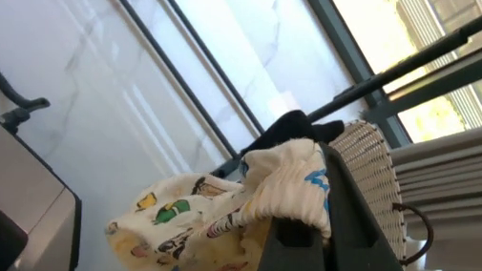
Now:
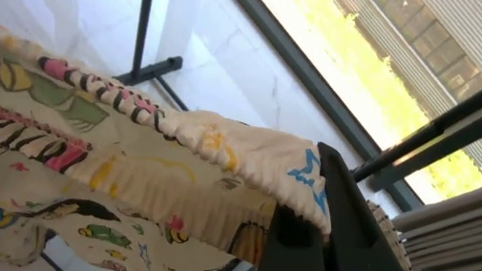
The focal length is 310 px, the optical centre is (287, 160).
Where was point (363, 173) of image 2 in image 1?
[354, 95]
